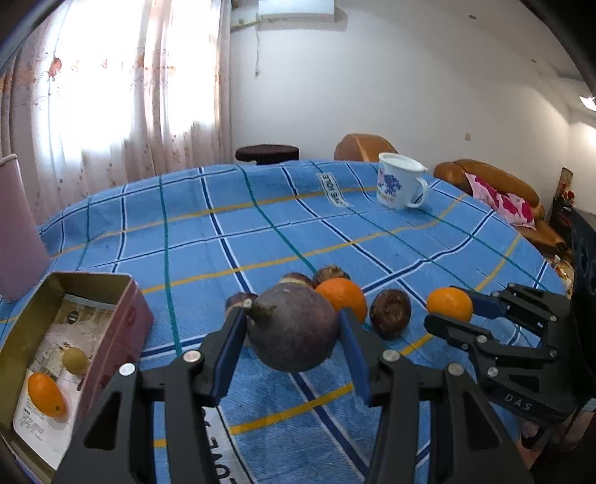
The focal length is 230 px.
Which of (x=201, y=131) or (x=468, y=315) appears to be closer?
(x=468, y=315)

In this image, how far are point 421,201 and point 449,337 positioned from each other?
339 mm

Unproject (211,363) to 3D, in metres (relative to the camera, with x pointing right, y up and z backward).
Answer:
(-0.029, -0.040, -0.072)

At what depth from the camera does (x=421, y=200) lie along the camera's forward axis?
1.271 feet

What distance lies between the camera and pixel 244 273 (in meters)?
0.24

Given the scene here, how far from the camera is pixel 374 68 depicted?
1.69m

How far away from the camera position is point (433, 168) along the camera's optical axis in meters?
2.22

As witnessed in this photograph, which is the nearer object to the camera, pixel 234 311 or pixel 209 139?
pixel 234 311

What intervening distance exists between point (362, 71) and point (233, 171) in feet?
7.86

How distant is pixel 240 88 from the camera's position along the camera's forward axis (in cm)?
195.6

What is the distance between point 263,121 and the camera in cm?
217.2

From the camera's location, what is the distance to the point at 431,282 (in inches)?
8.96

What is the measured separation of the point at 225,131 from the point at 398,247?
2318 mm

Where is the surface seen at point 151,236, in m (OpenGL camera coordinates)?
(-0.209, 0.027, -0.294)

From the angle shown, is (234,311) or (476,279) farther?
(476,279)

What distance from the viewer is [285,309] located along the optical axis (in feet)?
0.34

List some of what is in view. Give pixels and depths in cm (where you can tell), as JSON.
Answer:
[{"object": "white mug", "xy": [400, 186], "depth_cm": 38.4}, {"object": "open tin box", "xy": [123, 312], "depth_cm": 13.3}, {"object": "small orange fruit", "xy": [44, 392]}, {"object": "blue checked tablecloth", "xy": [260, 223], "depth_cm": 33.3}, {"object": "large dark purple round fruit", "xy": [294, 331], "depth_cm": 9.9}, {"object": "sofa", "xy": [495, 186]}]

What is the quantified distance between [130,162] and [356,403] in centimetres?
146.5
